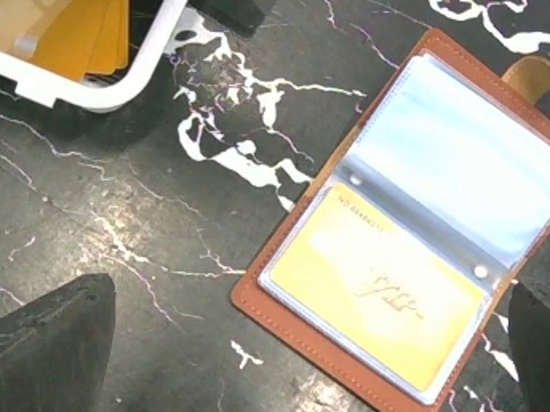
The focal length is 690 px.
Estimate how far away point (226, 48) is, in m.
0.323
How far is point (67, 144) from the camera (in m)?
0.296
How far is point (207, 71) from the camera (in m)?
0.318
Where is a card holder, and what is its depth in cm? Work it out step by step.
Position in the image: (374, 283)
Edges: (323, 368), (548, 60)
Size in pixels = √((548 - 323)² + (368 - 60)²) = 381 px
Real size ≈ 17.7 cm
Depth = focal length · real size / size in pixels = 690 · 17.7 / 381 = 32.1 cm
